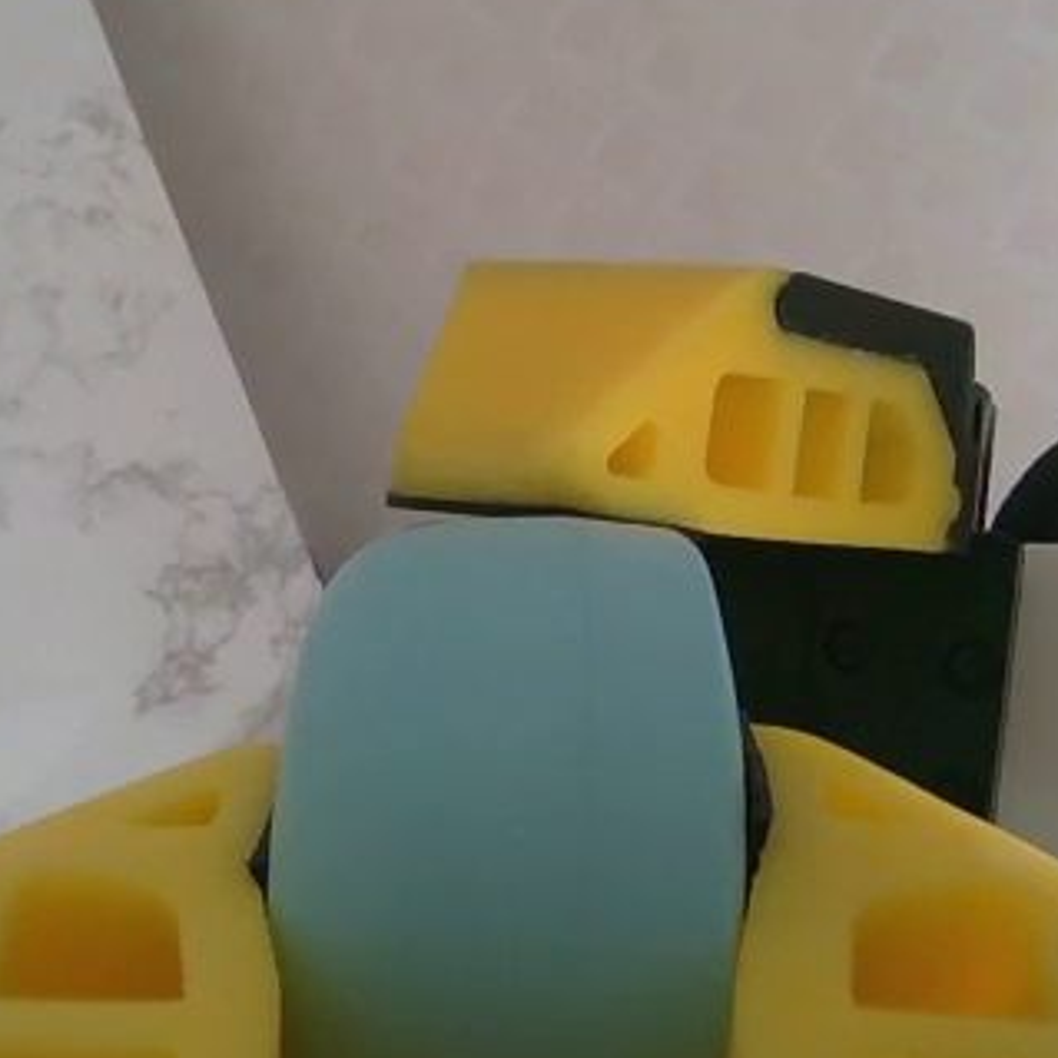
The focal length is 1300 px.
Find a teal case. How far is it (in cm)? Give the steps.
Pixel: (499, 913)
Endpoints: (275, 825), (749, 885)
Span in pixels = √((749 - 275)² + (885 - 825)²) = 478 px
True span ≈ 2.6 cm
Depth = focal length × true span / span in pixels = 1300 × 2.6 / 478 = 7.1 cm
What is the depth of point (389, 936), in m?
0.070
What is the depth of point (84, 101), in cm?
64.7
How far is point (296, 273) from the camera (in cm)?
77.0
